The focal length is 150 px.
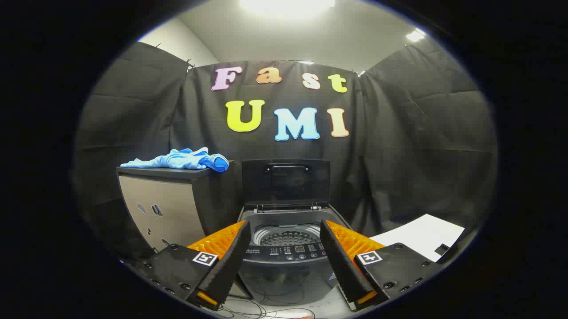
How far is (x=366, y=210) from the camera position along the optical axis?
108.4cm

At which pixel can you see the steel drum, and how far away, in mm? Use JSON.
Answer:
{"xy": [287, 237], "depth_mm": 538}

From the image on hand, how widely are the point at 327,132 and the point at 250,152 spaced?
0.65 m

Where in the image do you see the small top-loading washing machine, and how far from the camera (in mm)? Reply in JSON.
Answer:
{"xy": [288, 254], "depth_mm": 327}

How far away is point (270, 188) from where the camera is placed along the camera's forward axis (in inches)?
22.00

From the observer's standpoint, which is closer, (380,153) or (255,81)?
(380,153)

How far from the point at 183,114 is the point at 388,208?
182.4cm

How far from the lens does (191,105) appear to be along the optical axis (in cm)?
92.8

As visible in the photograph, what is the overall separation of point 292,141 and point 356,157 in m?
0.58

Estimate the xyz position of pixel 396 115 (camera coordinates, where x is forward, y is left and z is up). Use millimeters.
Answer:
(778, -794, 417)

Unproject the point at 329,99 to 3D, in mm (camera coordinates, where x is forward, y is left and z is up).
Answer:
(1130, -372, 681)

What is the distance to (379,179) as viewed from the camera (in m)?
0.95

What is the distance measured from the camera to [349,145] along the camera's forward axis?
3.840ft

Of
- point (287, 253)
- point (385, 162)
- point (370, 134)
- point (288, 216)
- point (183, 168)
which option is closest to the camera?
point (183, 168)

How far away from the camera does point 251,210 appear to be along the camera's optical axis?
554 millimetres

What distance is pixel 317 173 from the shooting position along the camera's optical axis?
0.56m

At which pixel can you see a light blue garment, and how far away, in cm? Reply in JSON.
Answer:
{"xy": [179, 160], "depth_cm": 29.3}

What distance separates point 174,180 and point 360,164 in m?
1.27

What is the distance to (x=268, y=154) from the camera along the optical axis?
1112 mm

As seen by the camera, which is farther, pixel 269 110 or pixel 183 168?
pixel 269 110

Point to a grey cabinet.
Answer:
(162, 208)
